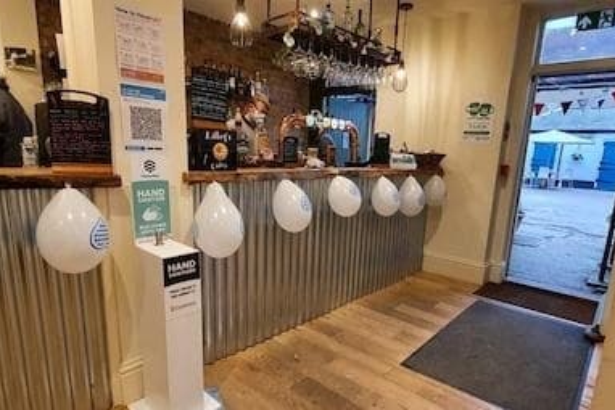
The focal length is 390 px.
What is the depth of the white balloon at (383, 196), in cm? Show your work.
Endpoints: (385, 176), (385, 217)
Actual size ~ 29.1 cm
Size in pixels = 217 - 176 = 41 px
Distance from the camera = focal length * actual size / size in pixels = 390 * 29.1 / 41 = 276.8 cm
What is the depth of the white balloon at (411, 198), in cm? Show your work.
Endpoints: (411, 175), (410, 217)
Actual size ~ 32.5 cm
Size in pixels = sqrt((411 - 410)**2 + (217 - 175)**2) = 42 px
Distance from the camera = focal length * actual size / size in pixels = 390 * 32.5 / 42 = 301.8 cm
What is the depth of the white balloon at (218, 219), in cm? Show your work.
Endpoints: (217, 181), (216, 258)
Actual size ~ 35.3 cm
Size in pixels = sqrt((217 - 216)**2 + (258 - 181)**2) = 77 px
Distance from the camera = focal length * actual size / size in pixels = 390 * 35.3 / 77 = 178.8 cm
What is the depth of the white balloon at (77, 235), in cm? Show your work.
Endpoints: (70, 185), (70, 274)
Actual size ~ 30.6 cm
Size in pixels = 274 - 185 = 89 px
Distance from the camera = focal length * actual size / size in pixels = 390 * 30.6 / 89 = 134.1 cm
